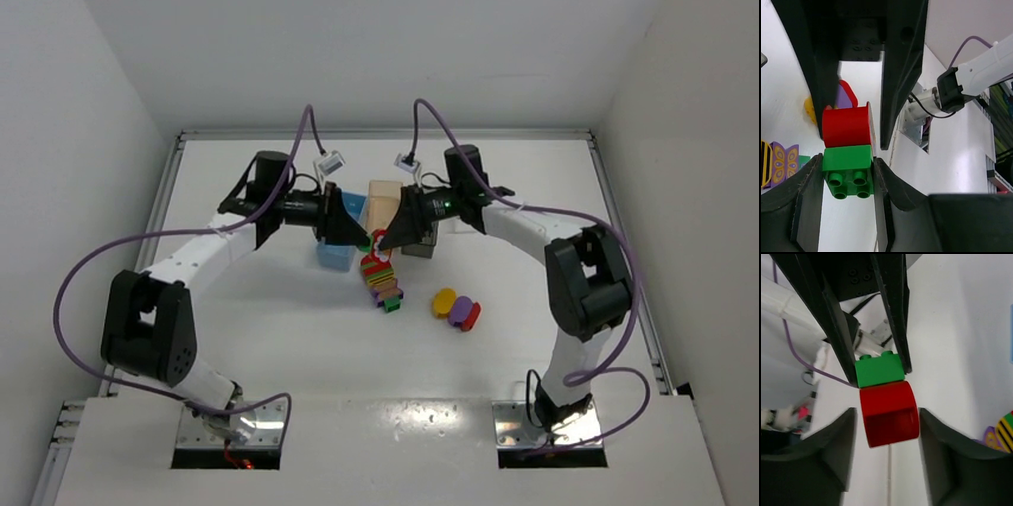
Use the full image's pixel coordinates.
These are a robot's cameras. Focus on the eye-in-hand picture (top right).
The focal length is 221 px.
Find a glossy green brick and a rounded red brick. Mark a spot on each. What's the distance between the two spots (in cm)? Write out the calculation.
Glossy green brick: at (847, 159), depth ≈ 14.0 cm
Rounded red brick: at (846, 128), depth ≈ 14.9 cm
Gap across the image ≈ 2.0 cm
Depth gap = 14.9 - 14.0 = 0.9 cm
Distance = sqrt(gap across the image^2 + depth gap^2) = sqrt(2.0^2 + 0.9^2) = 2.2 cm
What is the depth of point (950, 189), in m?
0.627
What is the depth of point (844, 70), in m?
0.475
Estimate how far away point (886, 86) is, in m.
0.145
